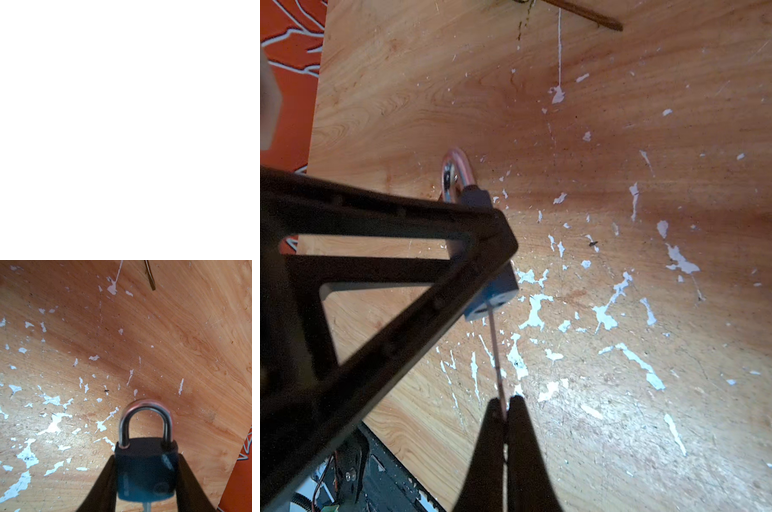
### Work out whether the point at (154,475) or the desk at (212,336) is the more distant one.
That would be the desk at (212,336).

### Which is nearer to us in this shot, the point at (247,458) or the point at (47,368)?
That would be the point at (47,368).

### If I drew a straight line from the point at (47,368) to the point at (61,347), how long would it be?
2.5 cm

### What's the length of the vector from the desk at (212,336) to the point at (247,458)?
Around 48.0 cm.

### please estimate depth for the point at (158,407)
The camera is 7.7 cm from the point at (158,407).

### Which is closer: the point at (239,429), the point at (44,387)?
Should be the point at (44,387).

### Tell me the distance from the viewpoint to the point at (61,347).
15.8 cm or so.

